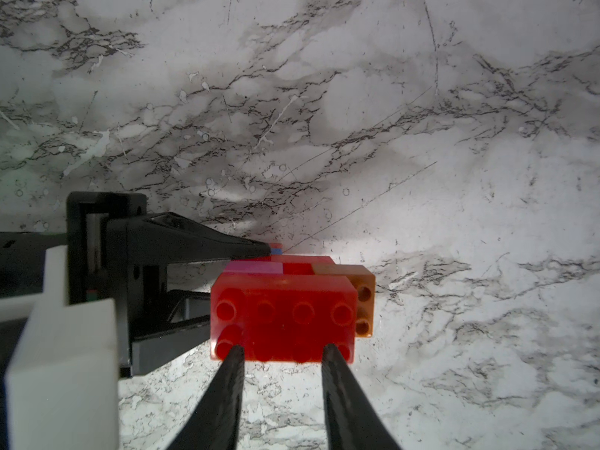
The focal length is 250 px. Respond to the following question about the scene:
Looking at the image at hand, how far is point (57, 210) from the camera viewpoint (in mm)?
189

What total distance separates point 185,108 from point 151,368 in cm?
16.8

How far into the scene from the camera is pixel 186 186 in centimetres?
19.6

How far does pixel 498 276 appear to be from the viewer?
0.224 metres

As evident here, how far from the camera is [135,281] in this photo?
0.414 feet

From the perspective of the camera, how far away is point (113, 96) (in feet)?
0.608

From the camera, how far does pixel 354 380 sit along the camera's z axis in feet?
0.253

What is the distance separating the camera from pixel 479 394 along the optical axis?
233mm

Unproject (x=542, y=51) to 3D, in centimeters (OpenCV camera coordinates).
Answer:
(19.2, -12.9, 20.9)

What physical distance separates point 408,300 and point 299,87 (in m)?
0.186

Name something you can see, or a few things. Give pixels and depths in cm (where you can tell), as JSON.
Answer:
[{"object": "orange brick", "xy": [364, 304], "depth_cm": 13.1}, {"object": "blue brick", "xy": [277, 251]}]

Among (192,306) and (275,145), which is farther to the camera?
(275,145)

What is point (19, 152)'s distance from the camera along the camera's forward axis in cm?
18.3

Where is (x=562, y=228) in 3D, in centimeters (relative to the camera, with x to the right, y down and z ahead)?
(21.9, 0.2, 22.5)

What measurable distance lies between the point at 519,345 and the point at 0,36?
482mm

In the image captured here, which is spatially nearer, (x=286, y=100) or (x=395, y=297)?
(x=286, y=100)

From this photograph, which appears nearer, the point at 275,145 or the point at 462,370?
the point at 275,145

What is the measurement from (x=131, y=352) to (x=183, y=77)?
180 mm
